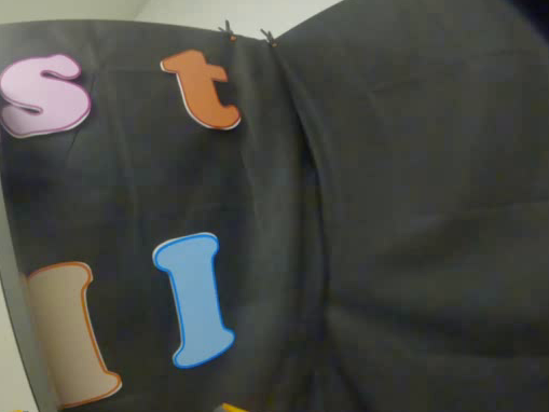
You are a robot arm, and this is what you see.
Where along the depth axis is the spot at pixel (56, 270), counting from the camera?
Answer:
49.9 cm
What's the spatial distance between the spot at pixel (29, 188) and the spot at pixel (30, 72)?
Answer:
30.6 cm
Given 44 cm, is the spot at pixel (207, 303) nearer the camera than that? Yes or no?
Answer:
no
